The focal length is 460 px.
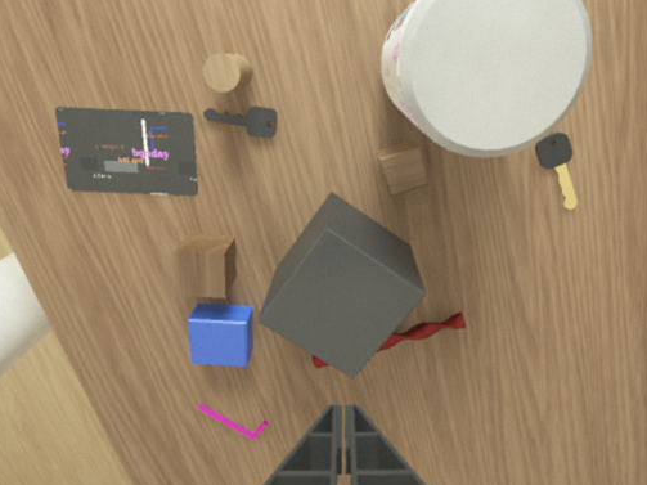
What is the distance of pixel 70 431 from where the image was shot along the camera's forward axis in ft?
4.722

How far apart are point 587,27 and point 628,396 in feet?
1.007

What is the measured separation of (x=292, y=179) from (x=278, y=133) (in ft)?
0.102

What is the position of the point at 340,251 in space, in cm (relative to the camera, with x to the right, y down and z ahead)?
(0.9, 0.4, 24.1)

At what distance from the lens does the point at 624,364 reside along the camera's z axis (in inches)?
13.46

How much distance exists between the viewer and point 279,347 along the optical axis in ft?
1.152

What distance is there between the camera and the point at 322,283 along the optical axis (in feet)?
0.816

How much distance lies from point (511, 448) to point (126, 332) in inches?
12.43

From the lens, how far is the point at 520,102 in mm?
174

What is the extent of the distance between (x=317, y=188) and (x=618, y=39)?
0.662 ft

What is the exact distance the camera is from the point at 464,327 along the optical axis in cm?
32.6

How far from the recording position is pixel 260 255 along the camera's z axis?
1.063 feet

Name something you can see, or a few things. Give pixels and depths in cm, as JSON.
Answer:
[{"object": "block", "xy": [206, 265], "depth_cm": 29.5}, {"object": "can", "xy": [490, 55], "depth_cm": 16.8}, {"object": "box", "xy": [342, 287], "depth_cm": 24.9}, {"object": "cylinder", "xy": [227, 72], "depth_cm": 24.6}, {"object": "key", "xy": [251, 121], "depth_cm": 28.7}]

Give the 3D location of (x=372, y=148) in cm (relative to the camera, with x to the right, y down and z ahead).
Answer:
(3.1, -6.0, 29.3)

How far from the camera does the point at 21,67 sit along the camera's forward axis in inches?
11.27
